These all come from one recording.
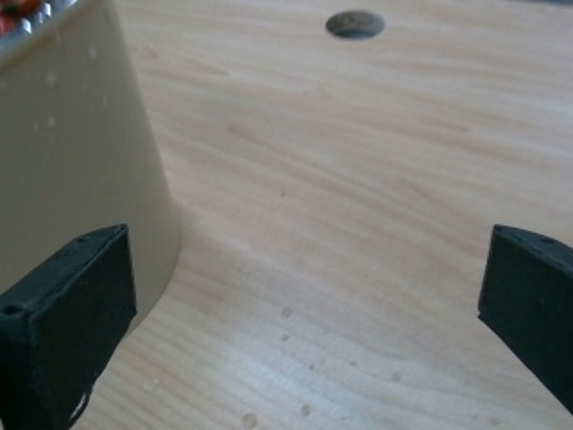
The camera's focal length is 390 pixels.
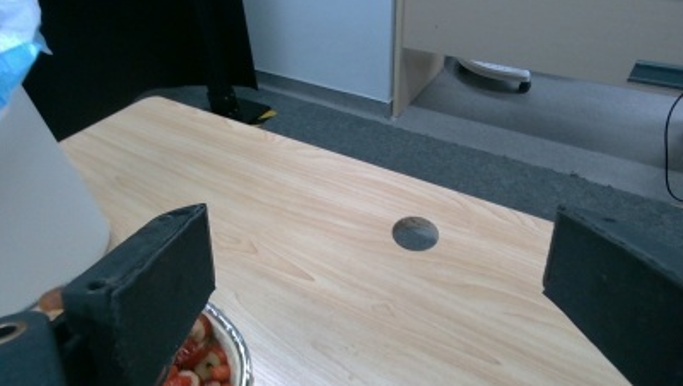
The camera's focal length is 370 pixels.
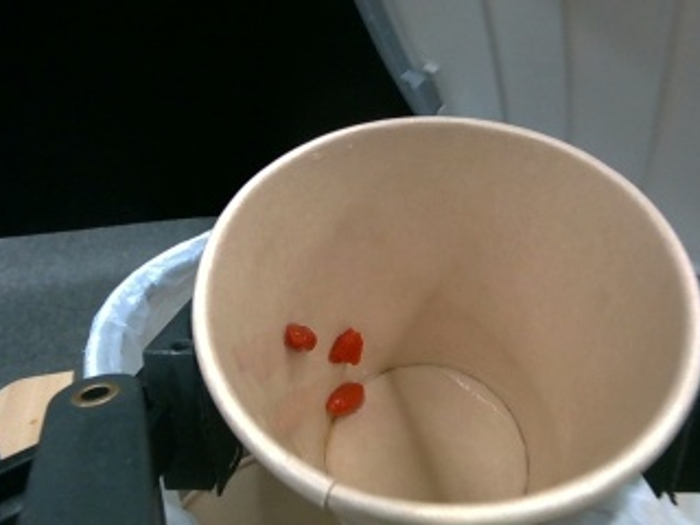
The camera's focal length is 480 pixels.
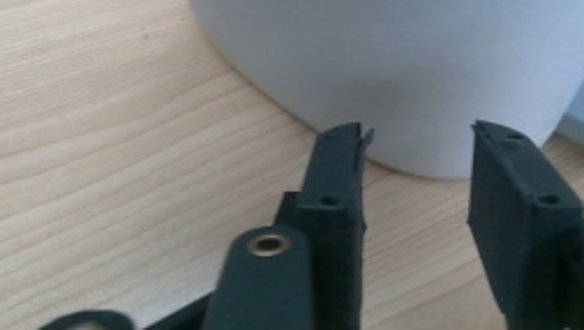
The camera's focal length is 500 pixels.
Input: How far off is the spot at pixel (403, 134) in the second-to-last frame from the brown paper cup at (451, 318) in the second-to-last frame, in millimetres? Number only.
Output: 66
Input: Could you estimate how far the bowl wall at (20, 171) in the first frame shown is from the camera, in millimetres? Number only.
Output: 104
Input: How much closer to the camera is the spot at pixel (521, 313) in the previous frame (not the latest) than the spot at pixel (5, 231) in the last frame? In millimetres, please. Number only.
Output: 71
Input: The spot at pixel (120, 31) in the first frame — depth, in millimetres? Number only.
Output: 126
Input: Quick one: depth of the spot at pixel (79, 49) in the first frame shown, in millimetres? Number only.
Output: 106
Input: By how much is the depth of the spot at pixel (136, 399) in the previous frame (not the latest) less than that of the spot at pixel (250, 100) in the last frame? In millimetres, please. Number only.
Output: 143
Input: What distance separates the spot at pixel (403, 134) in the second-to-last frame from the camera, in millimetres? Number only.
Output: 94
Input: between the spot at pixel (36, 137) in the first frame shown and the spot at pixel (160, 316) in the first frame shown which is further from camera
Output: spot at pixel (160, 316) in the first frame shown
